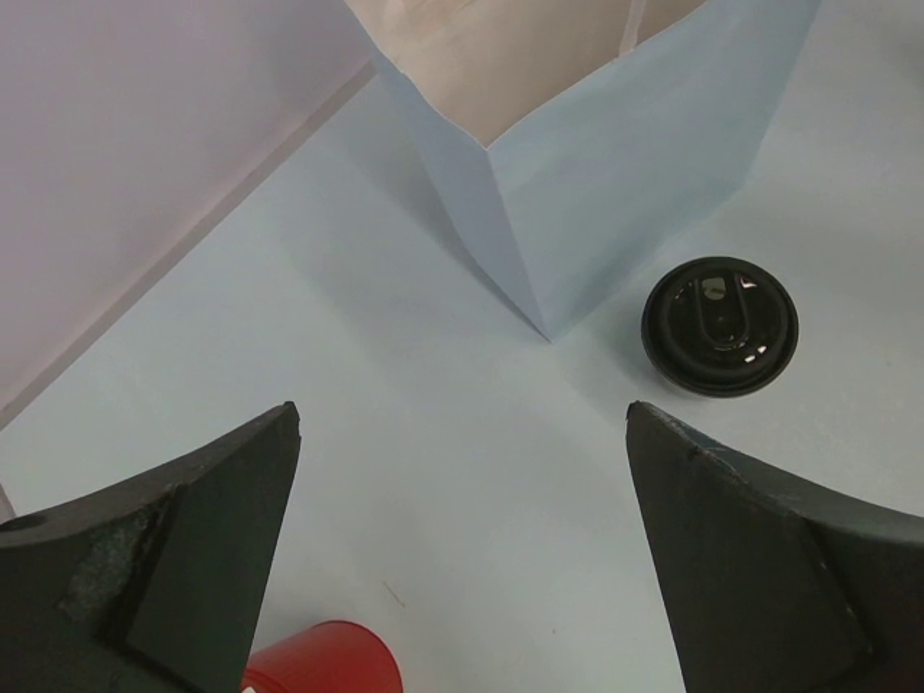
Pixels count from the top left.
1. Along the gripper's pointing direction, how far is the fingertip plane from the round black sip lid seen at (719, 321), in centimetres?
14.7 centimetres.
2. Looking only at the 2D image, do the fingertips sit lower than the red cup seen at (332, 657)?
No.
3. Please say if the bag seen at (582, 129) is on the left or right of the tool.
Right.
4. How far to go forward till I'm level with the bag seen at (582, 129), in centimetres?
14.6 centimetres.
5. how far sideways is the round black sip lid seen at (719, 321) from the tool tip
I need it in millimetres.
Right 155 millimetres.
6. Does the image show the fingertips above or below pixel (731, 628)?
Above.
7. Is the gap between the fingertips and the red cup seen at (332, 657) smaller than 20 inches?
Yes.
